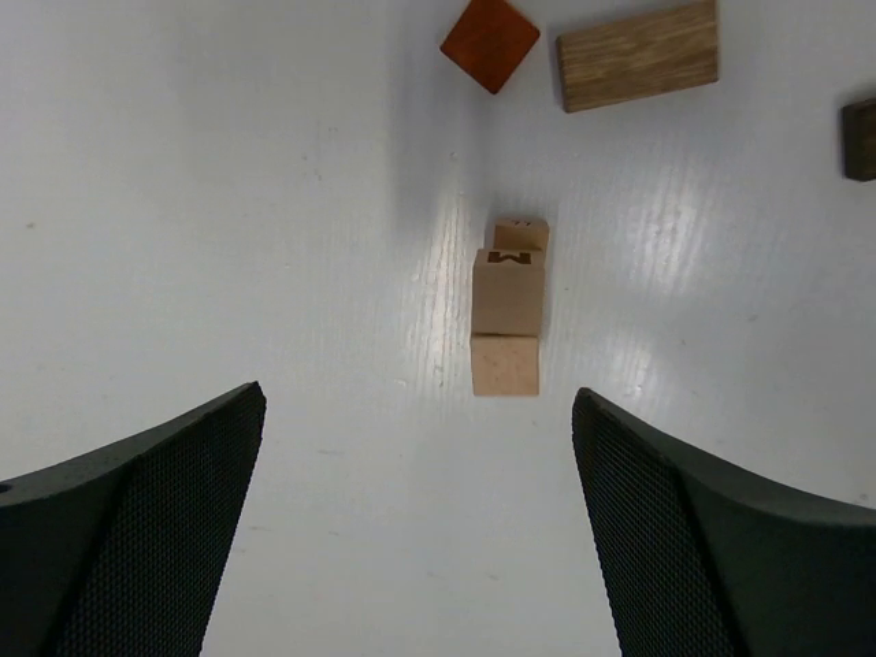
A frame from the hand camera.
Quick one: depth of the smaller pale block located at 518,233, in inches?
9.7
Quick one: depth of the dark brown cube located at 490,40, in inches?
8.6
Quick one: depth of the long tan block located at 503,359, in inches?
9.5
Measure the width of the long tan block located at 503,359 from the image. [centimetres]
2.9
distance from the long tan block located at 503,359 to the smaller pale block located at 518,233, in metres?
0.059
